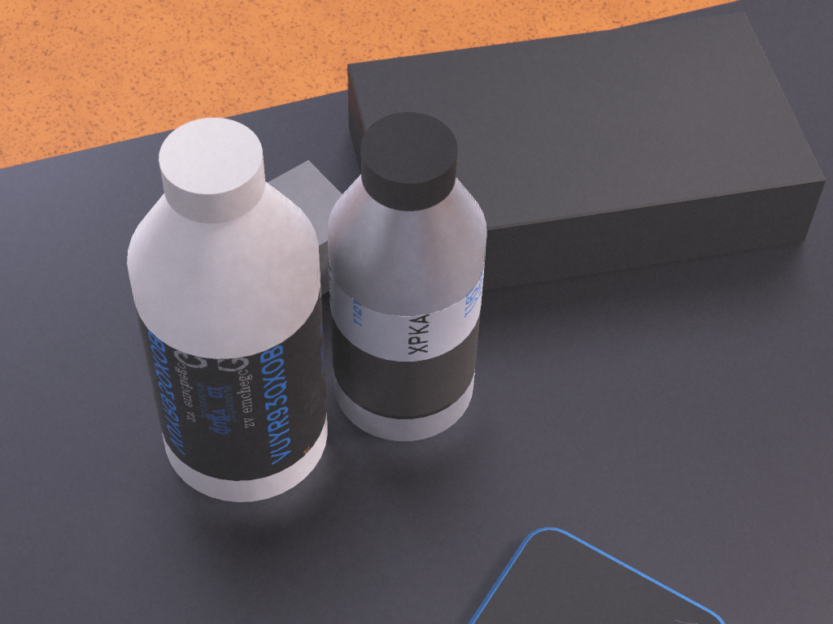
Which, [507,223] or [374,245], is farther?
[507,223]

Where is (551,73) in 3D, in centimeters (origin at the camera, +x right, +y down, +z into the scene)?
(5.5, -9.7, 62.8)

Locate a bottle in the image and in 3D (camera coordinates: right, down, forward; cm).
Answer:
(406, 283), at (-0.3, -0.9, 49.4)

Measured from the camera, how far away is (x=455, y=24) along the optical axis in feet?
5.842

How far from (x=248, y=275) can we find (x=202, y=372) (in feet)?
0.137

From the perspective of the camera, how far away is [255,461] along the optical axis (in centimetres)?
53.1

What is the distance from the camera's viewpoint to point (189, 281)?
463 mm

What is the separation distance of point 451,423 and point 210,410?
0.105m

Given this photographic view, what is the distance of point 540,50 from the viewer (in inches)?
25.05

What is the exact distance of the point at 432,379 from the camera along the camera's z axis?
53.9 cm

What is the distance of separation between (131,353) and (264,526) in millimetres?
92

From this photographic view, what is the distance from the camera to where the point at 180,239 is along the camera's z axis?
459mm

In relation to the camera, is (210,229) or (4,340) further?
(4,340)

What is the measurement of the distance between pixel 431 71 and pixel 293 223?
17.3 cm

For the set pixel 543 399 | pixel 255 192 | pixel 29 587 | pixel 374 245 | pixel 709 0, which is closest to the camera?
pixel 255 192

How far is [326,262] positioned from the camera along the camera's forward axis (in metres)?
0.594

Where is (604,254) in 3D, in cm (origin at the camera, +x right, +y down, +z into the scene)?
(7.4, -2.2, 60.7)

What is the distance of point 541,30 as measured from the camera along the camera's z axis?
1778 millimetres
